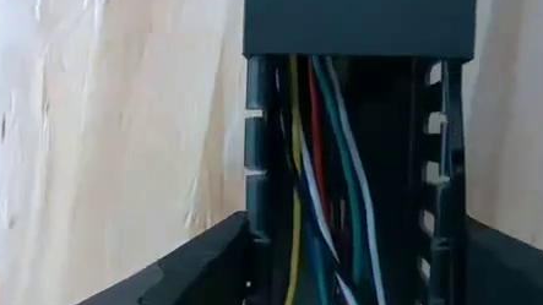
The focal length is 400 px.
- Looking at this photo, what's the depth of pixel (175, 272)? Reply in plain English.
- The range from the camera to pixel (175, 272) is 7.0 centimetres.
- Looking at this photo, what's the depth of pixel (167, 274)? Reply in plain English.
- The range from the camera to pixel (167, 274) is 6.9 centimetres.
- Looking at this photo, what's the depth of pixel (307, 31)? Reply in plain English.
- The range from the camera to pixel (307, 31) is 8.5 centimetres.
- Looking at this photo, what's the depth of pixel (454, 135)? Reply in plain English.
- The range from the camera to pixel (454, 135) is 8.7 centimetres.
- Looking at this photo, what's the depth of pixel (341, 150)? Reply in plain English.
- The range from the camera to pixel (341, 150) is 11.1 centimetres.
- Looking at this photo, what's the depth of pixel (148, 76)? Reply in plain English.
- The range from the camera to pixel (148, 76) is 14.8 centimetres.
